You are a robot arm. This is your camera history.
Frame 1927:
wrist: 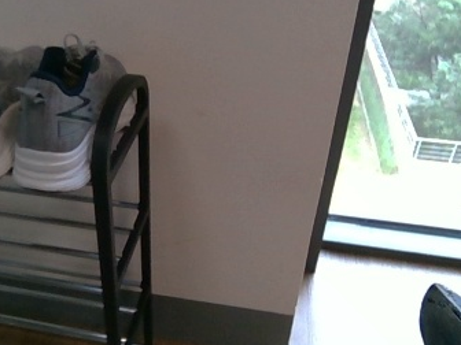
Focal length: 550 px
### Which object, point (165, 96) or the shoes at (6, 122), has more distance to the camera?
Point (165, 96) is farther.

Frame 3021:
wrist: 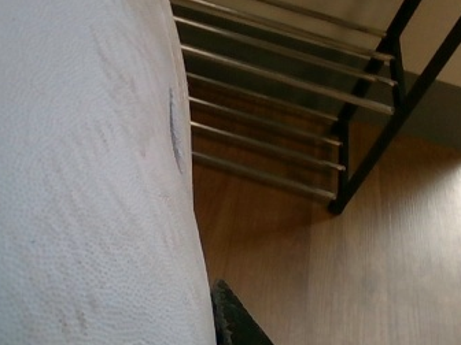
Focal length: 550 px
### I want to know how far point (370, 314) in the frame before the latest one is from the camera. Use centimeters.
Close to 110.7cm.

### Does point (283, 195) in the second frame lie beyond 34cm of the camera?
yes

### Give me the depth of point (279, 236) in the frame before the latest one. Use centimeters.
Somewhere near 78.9cm.

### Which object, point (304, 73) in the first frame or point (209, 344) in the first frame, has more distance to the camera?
I'd go with point (209, 344) in the first frame.

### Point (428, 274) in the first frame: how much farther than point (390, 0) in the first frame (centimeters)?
Roughly 20.1cm farther from the camera.

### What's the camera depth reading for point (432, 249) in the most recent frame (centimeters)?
It's roughly 78.4cm from the lens.

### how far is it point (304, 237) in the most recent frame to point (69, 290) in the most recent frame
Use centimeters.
About 69.1cm apart.

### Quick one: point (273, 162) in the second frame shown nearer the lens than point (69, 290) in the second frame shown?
no

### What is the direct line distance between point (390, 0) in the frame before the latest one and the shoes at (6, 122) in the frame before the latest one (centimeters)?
Around 75.5cm.

